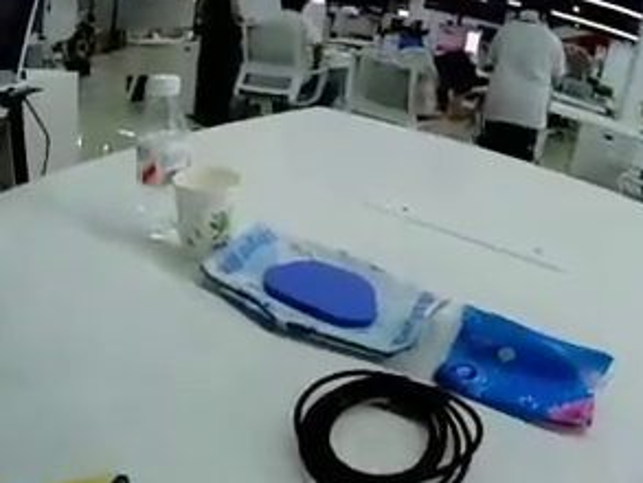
Measure how much further back the surface at 587,93 is relative to the small blue packet @ 527,363.
A) 439.1cm
B) 157.8cm
C) 263.2cm
A) 439.1cm
Distance of the surface at 38,38 from the lens?
A) 878.4cm
B) 458.4cm
C) 239.2cm
B) 458.4cm
Let me know the depth of the surface at 115,244.
A) 23.6cm
B) 48.6cm
B) 48.6cm
Estimate how far from the lens the surface at 16,358 is.
A) 19.2cm
B) 12.0cm
C) 30.7cm
D) 7.5cm
C) 30.7cm
How far away from the viewer does the surface at 156,60 sit?
A) 2045.3cm
B) 239.5cm
C) 489.6cm
D) 1000.7cm
C) 489.6cm
